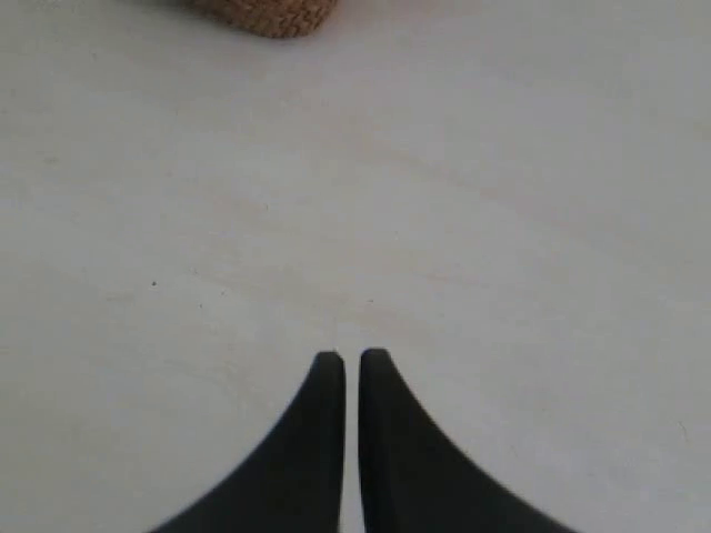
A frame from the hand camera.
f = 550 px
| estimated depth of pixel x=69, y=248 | 0.28 metres |
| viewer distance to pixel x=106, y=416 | 0.26 metres |
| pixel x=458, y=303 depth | 0.28 metres |
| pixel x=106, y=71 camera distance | 0.31 metres |
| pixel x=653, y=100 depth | 0.31 metres |
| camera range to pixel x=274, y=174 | 0.30 metres |
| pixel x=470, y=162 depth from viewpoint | 0.30 metres |
